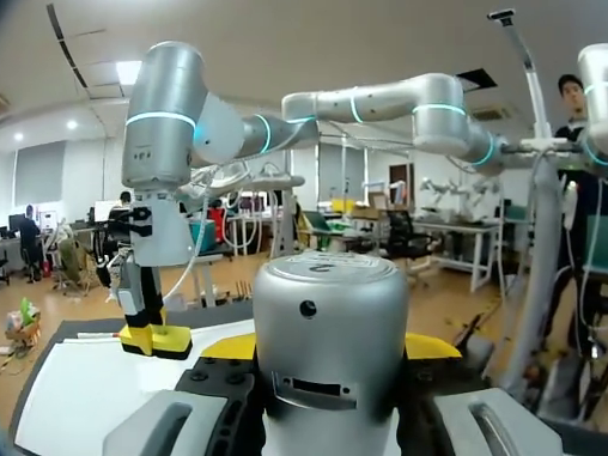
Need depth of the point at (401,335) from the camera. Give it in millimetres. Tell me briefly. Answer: The range from the camera to the point at (401,335) is 72 mm.
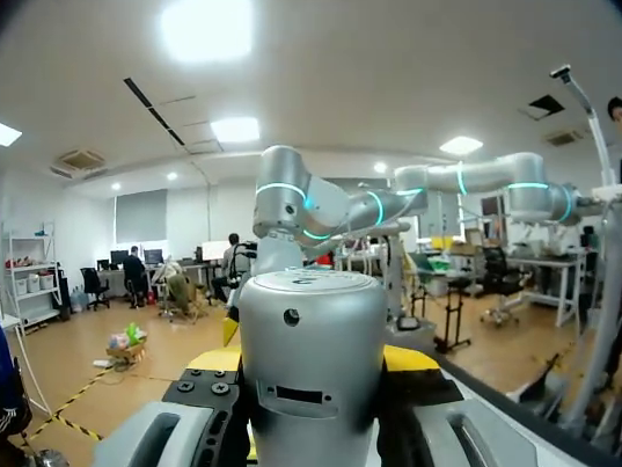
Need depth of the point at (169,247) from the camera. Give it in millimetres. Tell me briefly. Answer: The range from the camera to the point at (169,247) is 4454 mm.
